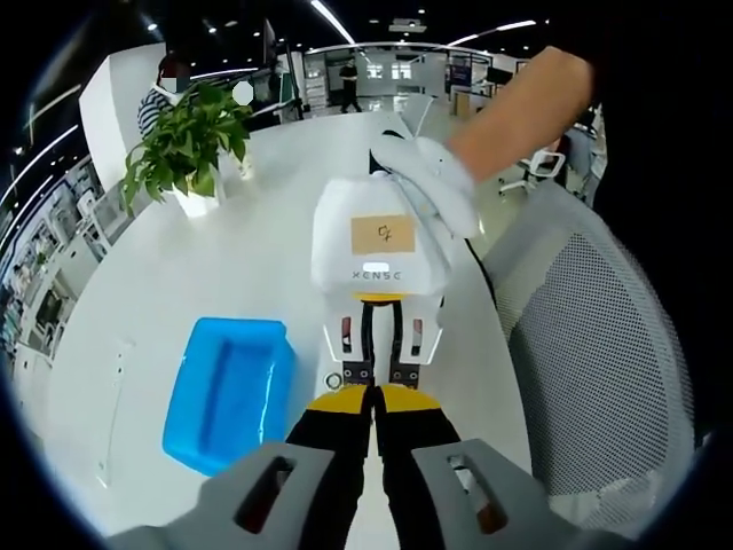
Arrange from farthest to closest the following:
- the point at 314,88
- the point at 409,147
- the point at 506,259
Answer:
the point at 314,88
the point at 506,259
the point at 409,147

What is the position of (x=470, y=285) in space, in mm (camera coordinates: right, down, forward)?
(135, 14, 307)

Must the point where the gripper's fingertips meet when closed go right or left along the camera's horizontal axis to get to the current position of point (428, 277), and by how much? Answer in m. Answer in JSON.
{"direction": "right", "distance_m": 0.020}

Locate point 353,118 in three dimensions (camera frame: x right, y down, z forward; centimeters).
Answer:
(-10.0, -92.1, 120.5)

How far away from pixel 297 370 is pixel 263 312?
101 millimetres

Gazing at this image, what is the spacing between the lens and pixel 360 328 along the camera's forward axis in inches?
6.56

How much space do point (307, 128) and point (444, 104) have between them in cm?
501.7

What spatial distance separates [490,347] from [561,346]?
0.280 feet

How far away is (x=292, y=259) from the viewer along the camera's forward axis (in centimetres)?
36.5

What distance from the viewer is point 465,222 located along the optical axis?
0.299 ft

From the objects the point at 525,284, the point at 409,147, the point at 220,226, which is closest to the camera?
the point at 409,147

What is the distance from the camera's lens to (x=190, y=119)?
1.057 feet

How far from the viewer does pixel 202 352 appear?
0.220 m

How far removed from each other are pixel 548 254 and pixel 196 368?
0.421 metres

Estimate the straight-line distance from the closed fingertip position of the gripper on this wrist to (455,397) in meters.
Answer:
0.140

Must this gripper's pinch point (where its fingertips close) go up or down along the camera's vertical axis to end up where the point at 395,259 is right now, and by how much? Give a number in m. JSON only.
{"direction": "up", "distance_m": 0.065}

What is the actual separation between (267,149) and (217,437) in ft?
3.468

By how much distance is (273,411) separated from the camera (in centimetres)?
17.8

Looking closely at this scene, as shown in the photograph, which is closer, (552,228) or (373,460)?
(373,460)

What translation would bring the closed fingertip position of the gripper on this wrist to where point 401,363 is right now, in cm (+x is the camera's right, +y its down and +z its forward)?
(1.9, 0.5, 4.8)

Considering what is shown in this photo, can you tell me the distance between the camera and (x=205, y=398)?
20.4cm

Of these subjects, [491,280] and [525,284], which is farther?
[491,280]

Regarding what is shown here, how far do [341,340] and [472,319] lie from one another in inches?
6.98

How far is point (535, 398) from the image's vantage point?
0.668 feet

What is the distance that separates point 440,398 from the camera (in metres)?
0.211

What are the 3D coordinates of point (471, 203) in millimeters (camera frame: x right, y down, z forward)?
(41, -29, 89)
